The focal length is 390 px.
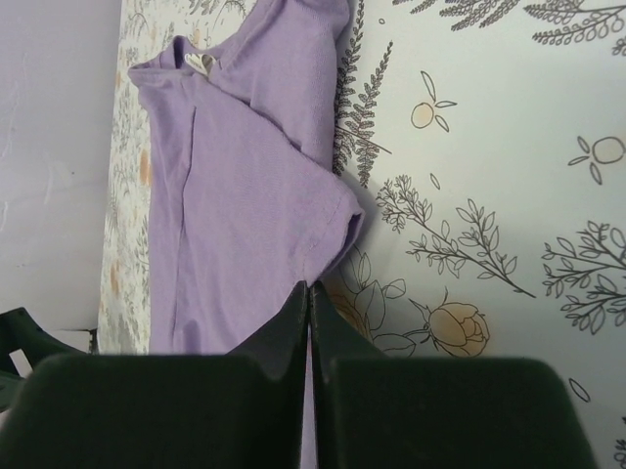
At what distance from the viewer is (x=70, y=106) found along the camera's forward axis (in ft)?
1.974

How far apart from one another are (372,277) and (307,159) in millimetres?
53

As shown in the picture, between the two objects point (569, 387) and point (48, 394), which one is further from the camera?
point (569, 387)

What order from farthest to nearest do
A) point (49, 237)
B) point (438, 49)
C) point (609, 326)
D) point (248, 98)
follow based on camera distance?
point (49, 237) → point (248, 98) → point (438, 49) → point (609, 326)

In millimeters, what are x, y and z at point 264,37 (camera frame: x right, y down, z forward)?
(-23, -94, 178)

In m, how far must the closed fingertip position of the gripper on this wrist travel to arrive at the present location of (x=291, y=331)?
0.057

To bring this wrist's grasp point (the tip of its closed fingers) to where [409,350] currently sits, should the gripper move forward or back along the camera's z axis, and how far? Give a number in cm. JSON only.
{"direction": "back", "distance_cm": 2.6}

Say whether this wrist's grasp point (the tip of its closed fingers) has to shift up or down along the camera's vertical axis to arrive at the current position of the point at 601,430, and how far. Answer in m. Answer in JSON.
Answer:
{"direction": "down", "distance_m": 0.022}

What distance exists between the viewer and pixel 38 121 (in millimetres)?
589

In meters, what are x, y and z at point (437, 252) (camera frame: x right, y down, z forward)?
(0.037, 0.004, 0.115)

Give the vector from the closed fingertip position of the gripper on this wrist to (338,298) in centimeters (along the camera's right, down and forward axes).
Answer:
(1.1, 0.5, 0.3)

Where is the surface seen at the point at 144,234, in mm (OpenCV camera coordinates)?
(-189, -5, 428)

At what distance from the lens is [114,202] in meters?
0.586

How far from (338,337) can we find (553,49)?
83 millimetres

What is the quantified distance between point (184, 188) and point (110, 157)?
48.8 cm

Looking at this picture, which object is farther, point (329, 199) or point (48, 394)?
point (329, 199)

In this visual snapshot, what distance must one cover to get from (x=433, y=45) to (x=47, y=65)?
65.3cm

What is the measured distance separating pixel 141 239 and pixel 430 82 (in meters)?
0.399

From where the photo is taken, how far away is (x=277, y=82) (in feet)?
0.567

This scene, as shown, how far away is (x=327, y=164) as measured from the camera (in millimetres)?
151

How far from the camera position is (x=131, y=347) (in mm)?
489

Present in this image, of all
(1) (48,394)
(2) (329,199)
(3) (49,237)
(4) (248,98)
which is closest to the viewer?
(1) (48,394)

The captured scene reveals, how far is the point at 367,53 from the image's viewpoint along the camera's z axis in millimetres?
138

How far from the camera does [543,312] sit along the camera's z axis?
3.56 inches

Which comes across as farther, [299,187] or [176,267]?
[176,267]

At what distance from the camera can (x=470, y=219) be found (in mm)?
106

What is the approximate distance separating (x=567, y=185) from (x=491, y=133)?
24 mm
